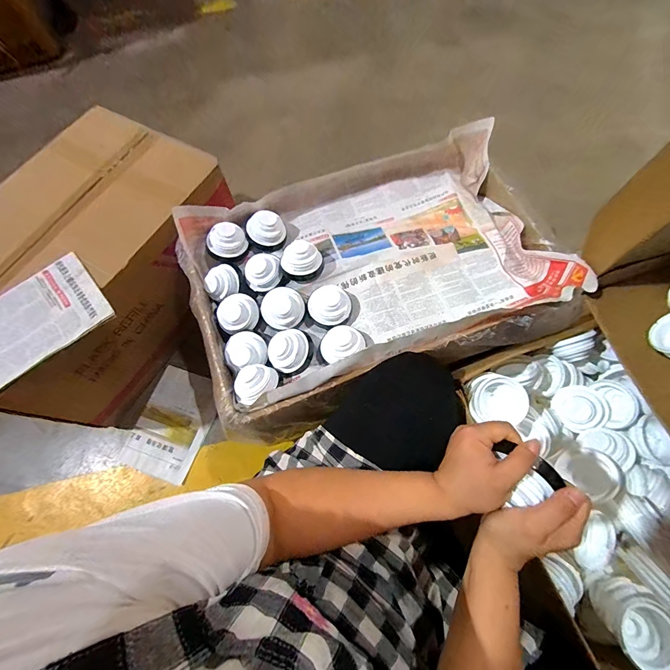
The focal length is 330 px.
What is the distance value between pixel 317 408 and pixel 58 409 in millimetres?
563

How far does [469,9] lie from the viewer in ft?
4.995

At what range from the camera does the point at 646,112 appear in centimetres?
133.0

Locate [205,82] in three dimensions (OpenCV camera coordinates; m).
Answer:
(-0.526, -1.027, 1.388)

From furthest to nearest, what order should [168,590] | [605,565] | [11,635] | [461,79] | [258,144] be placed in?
[461,79], [258,144], [605,565], [168,590], [11,635]

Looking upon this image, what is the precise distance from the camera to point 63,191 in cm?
77.2

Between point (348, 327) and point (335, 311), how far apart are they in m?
0.042

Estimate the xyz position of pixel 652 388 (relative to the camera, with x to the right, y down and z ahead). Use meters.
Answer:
(0.565, 0.096, 0.582)

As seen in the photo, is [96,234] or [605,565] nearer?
[605,565]

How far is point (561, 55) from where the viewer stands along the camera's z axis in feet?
4.866

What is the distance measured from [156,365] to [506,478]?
2.734 feet

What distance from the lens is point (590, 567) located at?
49.1 cm

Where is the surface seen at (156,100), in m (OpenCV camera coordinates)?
(-0.700, -0.920, 1.345)

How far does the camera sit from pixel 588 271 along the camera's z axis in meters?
0.571

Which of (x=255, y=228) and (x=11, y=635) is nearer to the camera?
(x=11, y=635)

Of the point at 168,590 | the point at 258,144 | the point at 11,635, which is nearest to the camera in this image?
the point at 11,635

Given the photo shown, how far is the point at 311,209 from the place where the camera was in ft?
2.459

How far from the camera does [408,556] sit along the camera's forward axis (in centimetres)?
42.5

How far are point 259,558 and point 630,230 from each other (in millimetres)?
667

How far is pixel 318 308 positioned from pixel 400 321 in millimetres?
159

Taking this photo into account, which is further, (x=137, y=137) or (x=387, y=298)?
(x=137, y=137)

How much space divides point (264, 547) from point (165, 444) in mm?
656

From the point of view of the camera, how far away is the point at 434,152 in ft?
2.479
